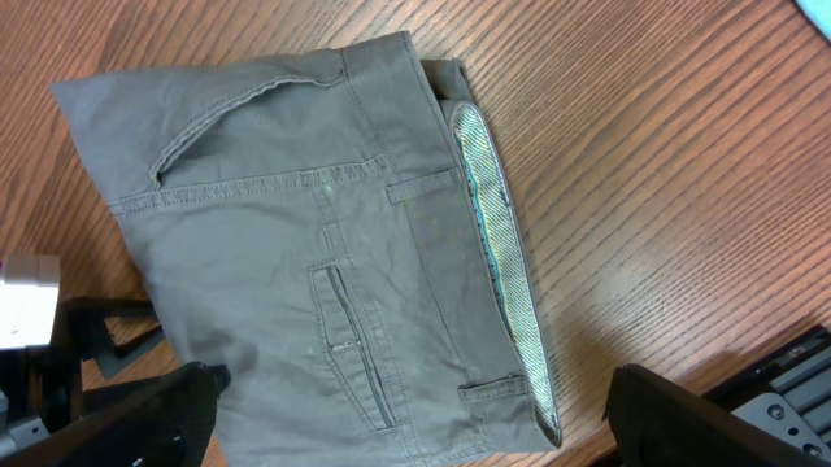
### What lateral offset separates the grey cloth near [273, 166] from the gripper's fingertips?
Left by 97 mm.

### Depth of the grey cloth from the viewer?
Approximately 291 mm.

